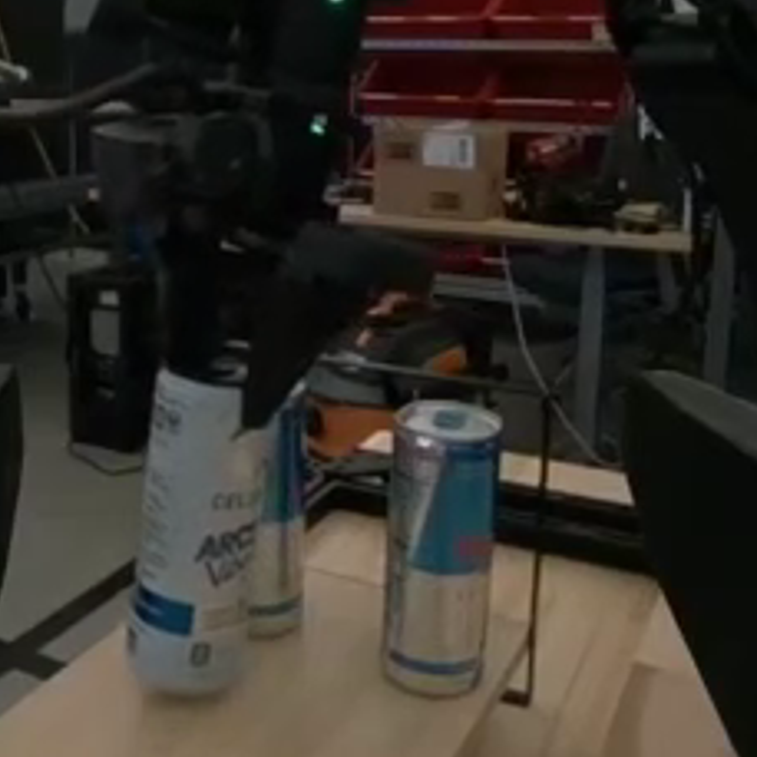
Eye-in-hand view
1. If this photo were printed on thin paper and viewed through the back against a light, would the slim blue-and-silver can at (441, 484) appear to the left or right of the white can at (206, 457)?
Left.
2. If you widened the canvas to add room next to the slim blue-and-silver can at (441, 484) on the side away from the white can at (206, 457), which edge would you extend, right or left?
Right.
